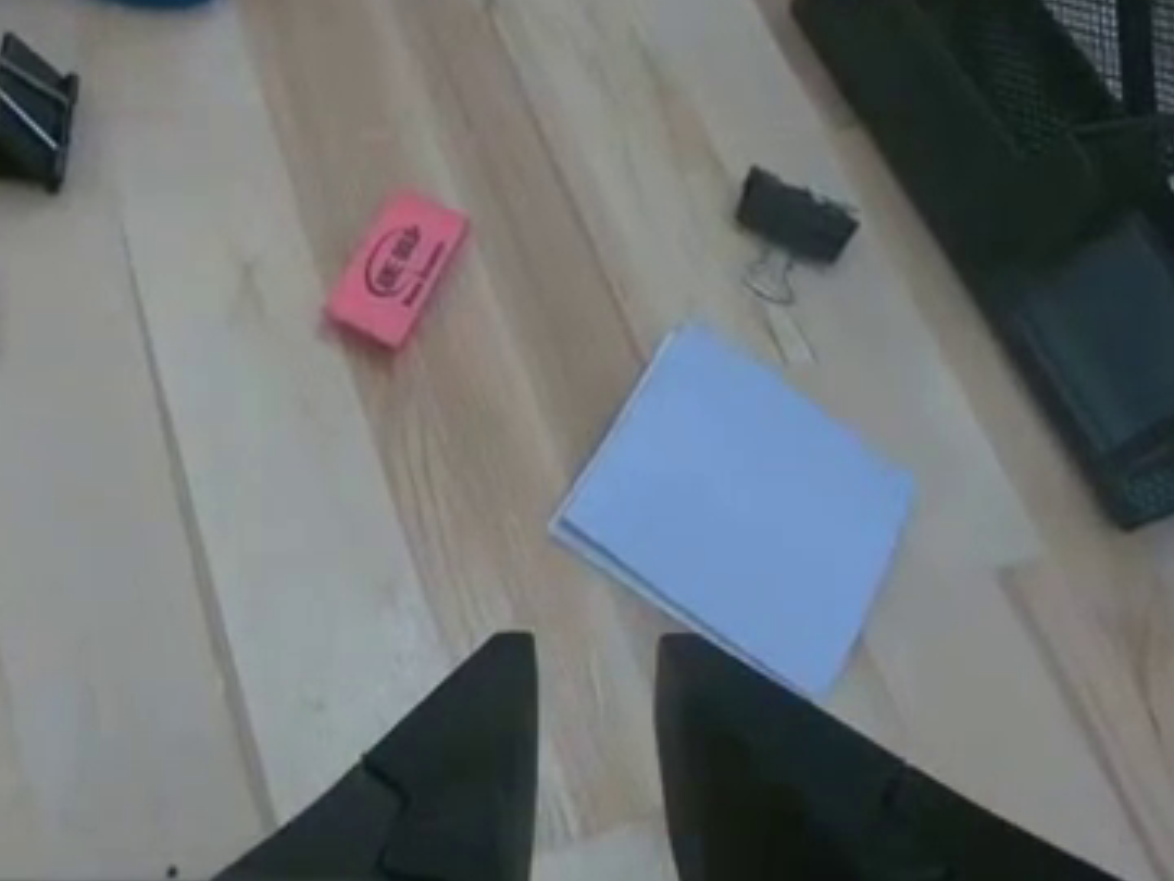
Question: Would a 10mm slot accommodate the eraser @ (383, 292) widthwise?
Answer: no

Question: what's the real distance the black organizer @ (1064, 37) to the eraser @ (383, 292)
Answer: ~239mm

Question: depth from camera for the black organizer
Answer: ~333mm

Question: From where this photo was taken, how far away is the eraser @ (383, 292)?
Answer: ~261mm

